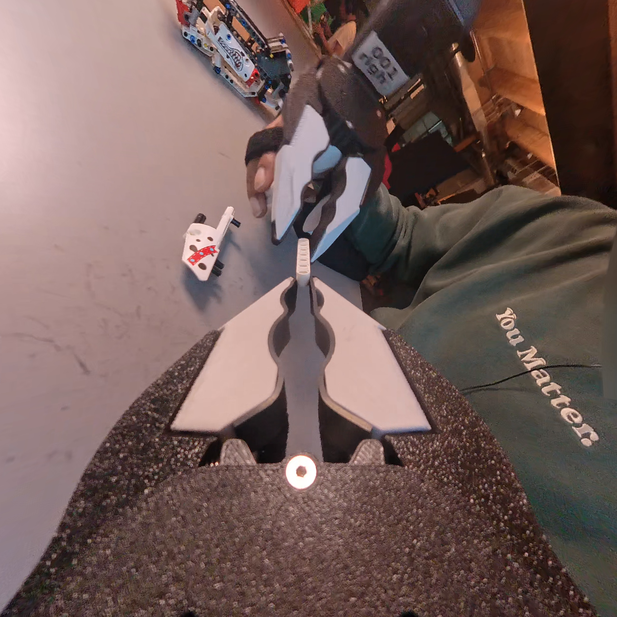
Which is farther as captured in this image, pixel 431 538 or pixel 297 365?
pixel 297 365

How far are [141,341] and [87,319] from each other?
0.03m

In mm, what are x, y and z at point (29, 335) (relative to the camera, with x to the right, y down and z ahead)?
(-117, 11, 108)

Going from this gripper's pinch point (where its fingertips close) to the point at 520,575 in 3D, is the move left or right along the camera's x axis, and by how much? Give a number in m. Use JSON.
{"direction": "right", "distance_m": 0.033}

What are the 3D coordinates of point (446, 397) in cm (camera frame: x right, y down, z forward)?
(3.9, 2.5, 7.2)

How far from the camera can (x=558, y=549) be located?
182mm

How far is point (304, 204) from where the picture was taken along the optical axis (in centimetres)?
31.9

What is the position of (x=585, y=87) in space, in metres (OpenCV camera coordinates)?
(3.115, -2.483, 2.909)

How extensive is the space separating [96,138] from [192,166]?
75 millimetres

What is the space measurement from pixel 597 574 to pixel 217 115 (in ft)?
1.73

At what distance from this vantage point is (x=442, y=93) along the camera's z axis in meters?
4.63

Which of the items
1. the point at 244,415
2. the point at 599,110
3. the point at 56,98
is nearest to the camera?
the point at 244,415

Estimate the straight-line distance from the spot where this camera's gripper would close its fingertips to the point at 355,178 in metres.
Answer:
0.11

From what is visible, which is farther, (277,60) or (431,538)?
(277,60)

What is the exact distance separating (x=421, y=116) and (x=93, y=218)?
20.415ft

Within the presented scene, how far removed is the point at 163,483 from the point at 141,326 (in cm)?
11.3

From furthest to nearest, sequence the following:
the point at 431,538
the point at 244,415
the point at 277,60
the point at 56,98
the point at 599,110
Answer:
the point at 599,110
the point at 277,60
the point at 56,98
the point at 244,415
the point at 431,538

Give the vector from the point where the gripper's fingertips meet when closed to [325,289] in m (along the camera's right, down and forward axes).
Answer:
(0.008, 0.006, -0.030)

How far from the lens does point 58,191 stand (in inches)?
5.56

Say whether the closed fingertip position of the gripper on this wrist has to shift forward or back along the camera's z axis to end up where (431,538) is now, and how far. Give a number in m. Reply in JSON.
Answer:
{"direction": "back", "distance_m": 0.109}

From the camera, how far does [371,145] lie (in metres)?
0.21

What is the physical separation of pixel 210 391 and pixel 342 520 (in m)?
0.05

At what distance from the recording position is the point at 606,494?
0.588 ft

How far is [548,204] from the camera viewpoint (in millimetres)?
322

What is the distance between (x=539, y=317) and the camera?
0.26m

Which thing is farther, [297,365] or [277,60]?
[277,60]

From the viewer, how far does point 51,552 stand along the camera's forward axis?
0.05 metres
